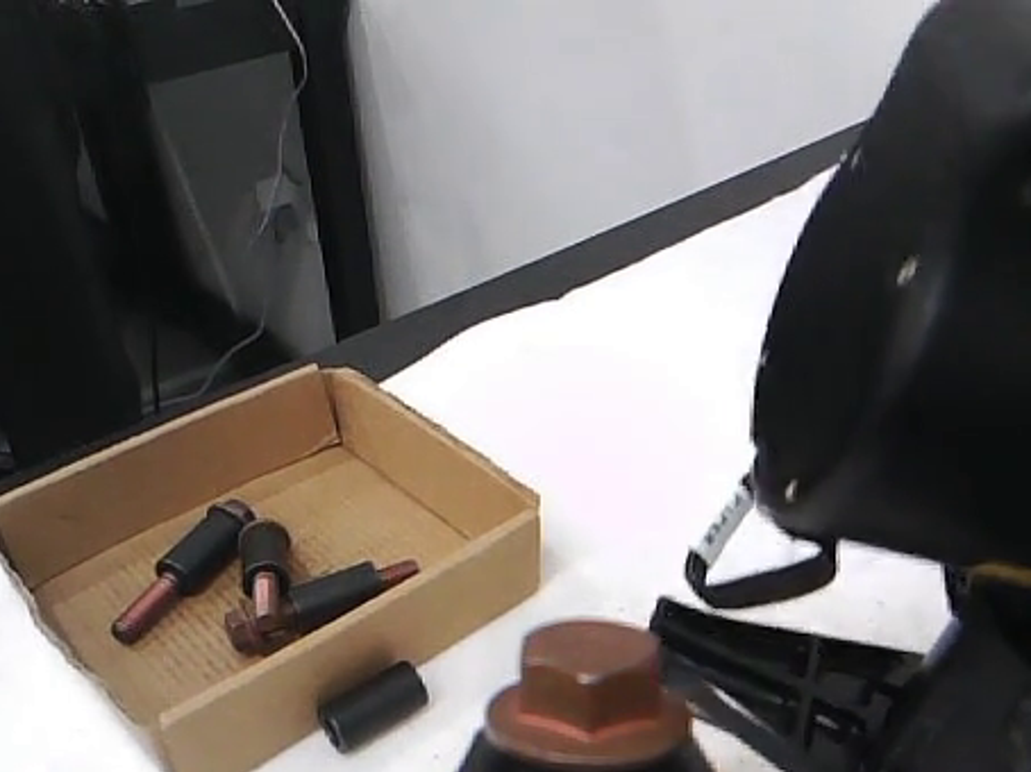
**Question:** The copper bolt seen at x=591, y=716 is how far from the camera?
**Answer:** roughly 4.0 in

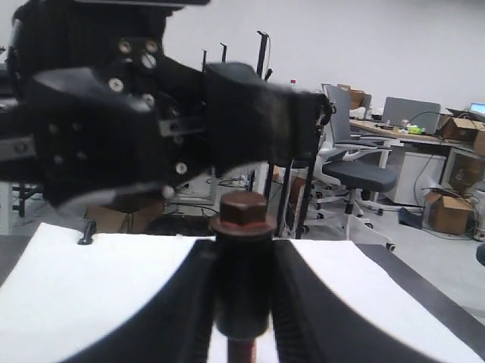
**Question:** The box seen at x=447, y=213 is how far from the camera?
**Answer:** roughly 124.9 in

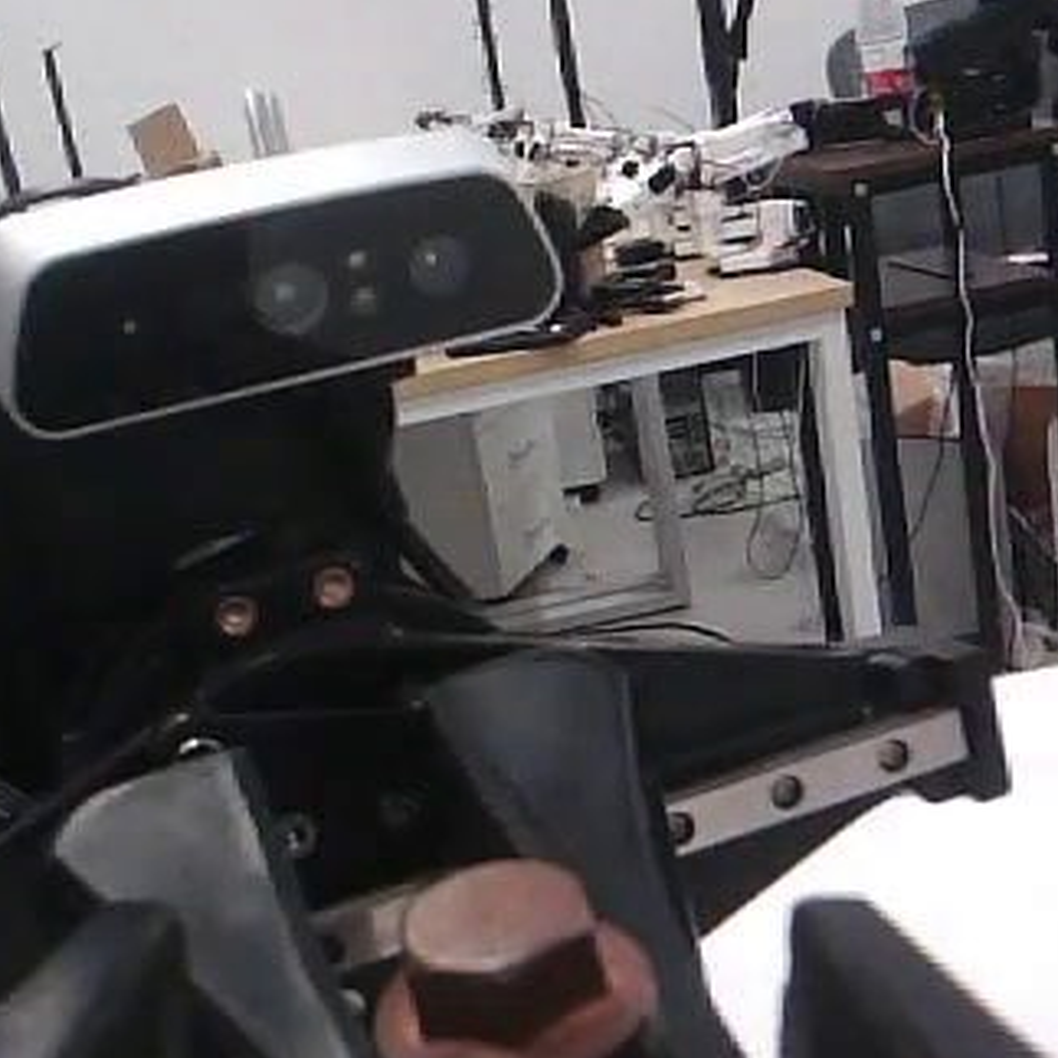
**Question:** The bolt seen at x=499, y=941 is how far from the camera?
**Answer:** roughly 4.7 in

